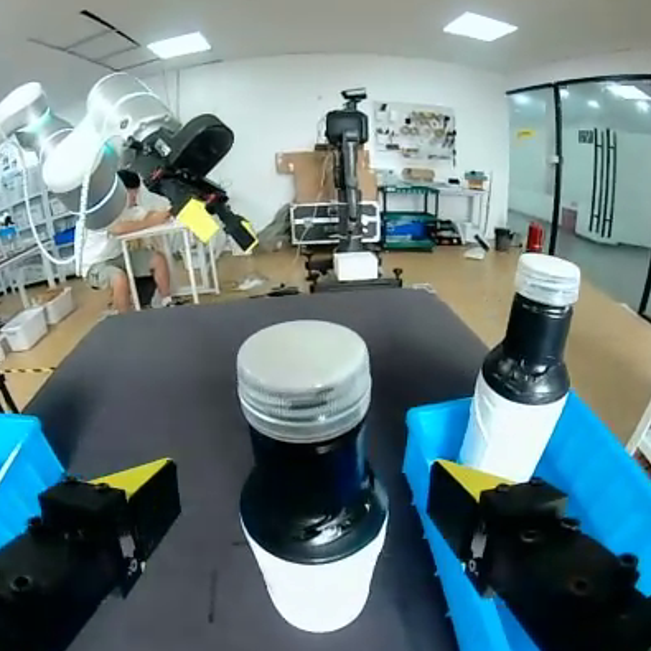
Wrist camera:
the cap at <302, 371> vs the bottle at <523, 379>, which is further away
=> the bottle
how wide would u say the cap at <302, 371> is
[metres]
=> approx. 0.037 metres
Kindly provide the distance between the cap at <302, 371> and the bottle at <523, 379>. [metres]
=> approx. 0.153 metres
